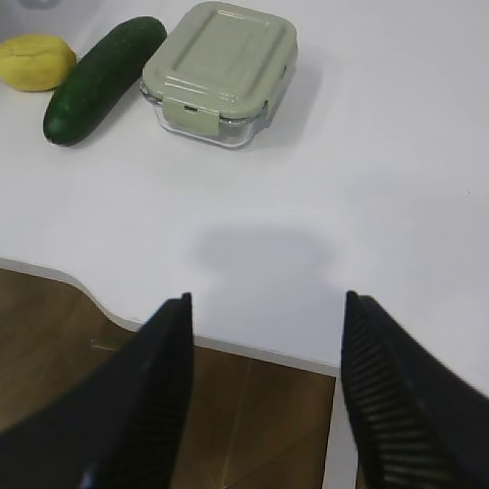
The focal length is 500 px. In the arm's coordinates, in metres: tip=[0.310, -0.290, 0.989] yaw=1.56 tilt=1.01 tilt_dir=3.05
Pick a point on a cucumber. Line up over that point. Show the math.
Cucumber: at (103, 75)
Spot straight below the gripper: (222, 462)
Error right in the picture ~ -0.109 m
Error up in the picture ~ 0.295 m
Picture right, in the arm's axes = (cos(yaw), sin(yaw)) = (cos(1.56), sin(1.56)) = (0.011, 1.000)
Picture up, in the arm's axes = (-sin(yaw), cos(yaw)) = (-1.000, 0.011)
Move = error right * picture right + error up * picture up = -0.109 * (0.011, 1.000) + 0.295 * (-1.000, 0.011) = (-0.296, -0.106) m
New position = tip + move = (0.310, -0.290) + (-0.296, -0.106) = (0.014, -0.396) m
Length of the move = sqrt((-0.296)**2 + (-0.106)**2) = 0.314 m
Already lined up (within 0.02 m)? 0.314 >= 0.02, so no
